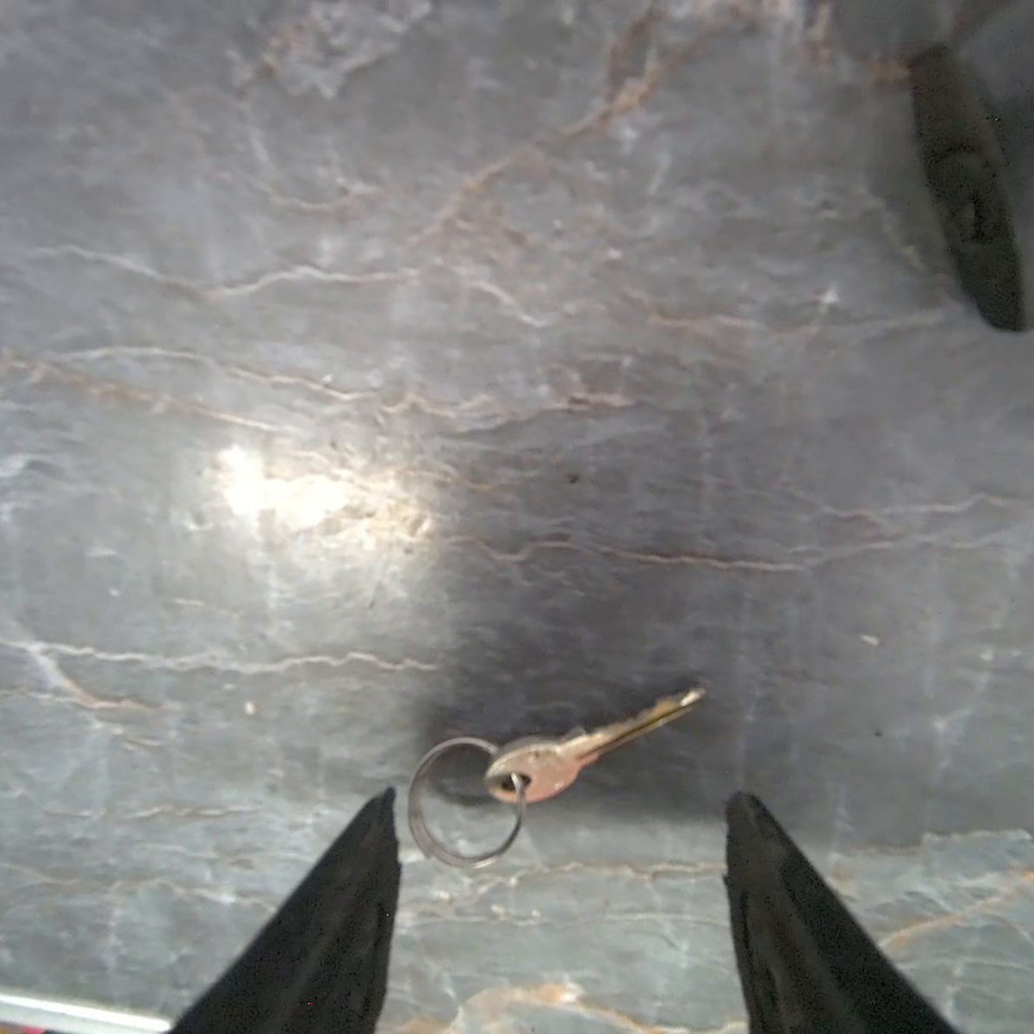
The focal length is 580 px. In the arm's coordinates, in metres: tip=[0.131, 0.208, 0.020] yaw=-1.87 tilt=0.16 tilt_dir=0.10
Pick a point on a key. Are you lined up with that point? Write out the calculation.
Key: pixel (545, 759)
Going straight down, the gripper lands at: (559, 779)
Gap right in the picture: about -0.003 m
Gap up in the picture: about 0.004 m
Picture right, in the arm's axes = (cos(yaw), sin(yaw)) = (cos(-1.87), sin(-1.87)) = (-0.295, -0.956)
Picture up, in the arm's axes = (-sin(yaw), cos(yaw)) = (0.956, -0.295)
Move = gap right * picture right + gap up * picture up = -0.003 * (-0.295, -0.956) + 0.004 * (0.956, -0.295) = (0.005, 0.002) m
New position = tip + move = (0.131, 0.208) + (0.005, 0.002) = (0.136, 0.210) m
Length of the move = sqrt(0.005^2 + 0.002^2) = 0.005 m
Lined up (within 0.02 m)? 0.005 < 0.02, so yes
